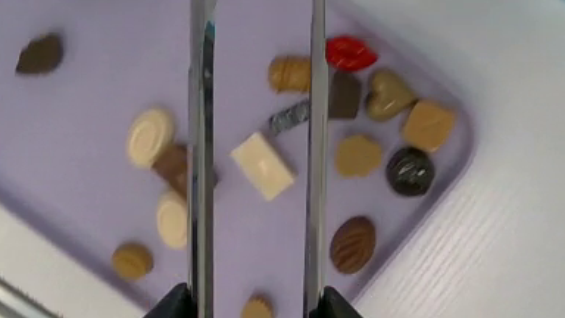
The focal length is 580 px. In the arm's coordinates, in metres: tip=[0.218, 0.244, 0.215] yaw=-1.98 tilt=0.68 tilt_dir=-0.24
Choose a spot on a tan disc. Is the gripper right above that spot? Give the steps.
Tan disc: pixel (153, 127)
Where the gripper would land: (307, 190)
Error right in the image ≈ -0.090 m
Error up in the image ≈ 0.036 m
Image right, in the arm's axes = (cos(yaw), sin(yaw)) = (cos(-1.98), sin(-1.98)) = (-0.398, -0.917)
Image up, in the arm's axes = (-sin(yaw), cos(yaw)) = (0.917, -0.398)
Move = error right × image right + error up × image up = -0.090 × (-0.398, -0.917) + 0.036 × (0.917, -0.398) = (0.069, 0.068) m
New position = tip + move = (0.218, 0.244) + (0.069, 0.068) = (0.287, 0.312) m
Distance to move = √(0.069² + 0.068²) = 0.097 m
Lined up (within 0.02 m)? 0.097 ≥ 0.02, so no
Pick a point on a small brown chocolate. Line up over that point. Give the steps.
Small brown chocolate: pixel (43, 56)
Where the gripper would land: (307, 190)
Error right in the image ≈ -0.154 m
Error up in the image ≈ 0.077 m
Image right, in the arm's axes = (cos(yaw), sin(yaw)) = (cos(-1.98), sin(-1.98)) = (-0.398, -0.917)
Image up, in the arm's axes = (-sin(yaw), cos(yaw)) = (0.917, -0.398)
Move = error right × image right + error up × image up = -0.154 × (-0.398, -0.917) + 0.077 × (0.917, -0.398) = (0.132, 0.111) m
New position = tip + move = (0.218, 0.244) + (0.132, 0.111) = (0.350, 0.355) m
Distance to move = √(0.132² + 0.111²) = 0.172 m
Already lined up (within 0.02 m)? 0.172 ≥ 0.02, so no
